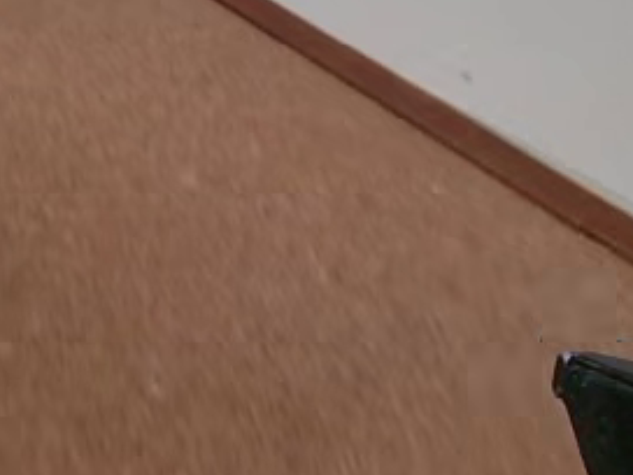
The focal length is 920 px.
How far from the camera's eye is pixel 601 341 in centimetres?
23.2

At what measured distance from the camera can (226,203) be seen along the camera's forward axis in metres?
0.248

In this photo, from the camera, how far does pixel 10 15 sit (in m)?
0.321

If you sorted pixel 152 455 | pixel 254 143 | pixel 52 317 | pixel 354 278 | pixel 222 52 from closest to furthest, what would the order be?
pixel 152 455 → pixel 52 317 → pixel 354 278 → pixel 254 143 → pixel 222 52

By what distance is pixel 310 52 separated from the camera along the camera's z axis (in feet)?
1.086

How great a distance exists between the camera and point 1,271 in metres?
0.211

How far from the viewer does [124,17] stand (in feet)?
1.088

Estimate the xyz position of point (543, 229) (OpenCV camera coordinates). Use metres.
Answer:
(0.061, -0.002, 0.266)

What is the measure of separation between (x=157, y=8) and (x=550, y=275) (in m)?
0.178

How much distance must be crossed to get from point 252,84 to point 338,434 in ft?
0.484

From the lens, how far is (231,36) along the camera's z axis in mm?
333

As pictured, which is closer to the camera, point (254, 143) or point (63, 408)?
point (63, 408)

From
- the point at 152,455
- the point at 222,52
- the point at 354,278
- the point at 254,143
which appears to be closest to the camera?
the point at 152,455

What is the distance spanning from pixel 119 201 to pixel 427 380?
92 millimetres

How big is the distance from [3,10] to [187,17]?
0.067 m

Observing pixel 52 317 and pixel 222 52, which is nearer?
pixel 52 317

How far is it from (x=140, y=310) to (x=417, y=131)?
0.407 feet

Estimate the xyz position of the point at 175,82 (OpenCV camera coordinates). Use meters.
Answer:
(-0.046, -0.050, 0.298)

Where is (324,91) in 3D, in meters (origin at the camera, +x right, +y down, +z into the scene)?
(0.002, -0.047, 0.309)

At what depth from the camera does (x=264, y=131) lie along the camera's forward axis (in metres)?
0.283

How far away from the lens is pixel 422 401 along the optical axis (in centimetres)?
20.4

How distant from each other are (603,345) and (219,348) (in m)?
0.088

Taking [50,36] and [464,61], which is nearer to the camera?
[50,36]
